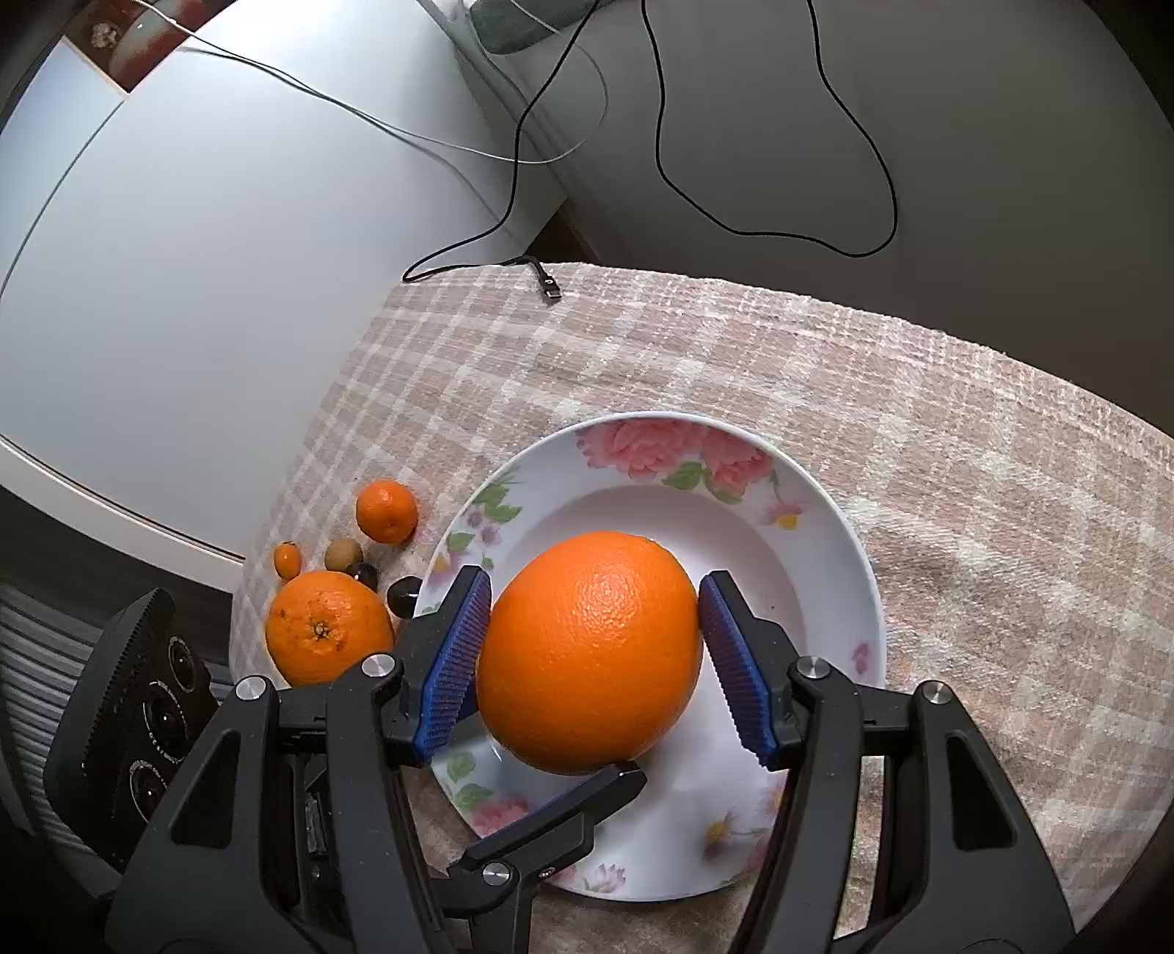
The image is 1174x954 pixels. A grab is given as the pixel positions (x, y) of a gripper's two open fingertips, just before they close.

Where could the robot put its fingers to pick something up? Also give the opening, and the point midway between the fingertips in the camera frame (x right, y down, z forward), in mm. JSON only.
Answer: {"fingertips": [[366, 542], [428, 495]], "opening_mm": 58, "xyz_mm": [-114, 33, 249]}

